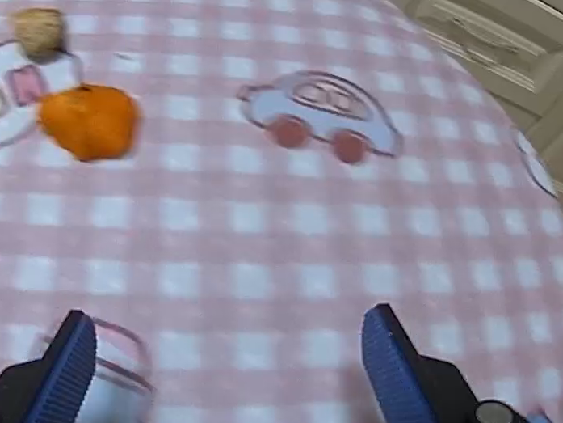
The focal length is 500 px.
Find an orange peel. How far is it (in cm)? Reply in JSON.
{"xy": [90, 129], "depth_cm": 17.7}
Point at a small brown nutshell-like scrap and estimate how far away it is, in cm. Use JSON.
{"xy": [37, 30], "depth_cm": 19.3}
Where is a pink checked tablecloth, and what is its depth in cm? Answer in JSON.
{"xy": [223, 216], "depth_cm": 17.7}
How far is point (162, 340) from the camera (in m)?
0.152
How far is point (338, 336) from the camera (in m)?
0.160
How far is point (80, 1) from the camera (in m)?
0.224
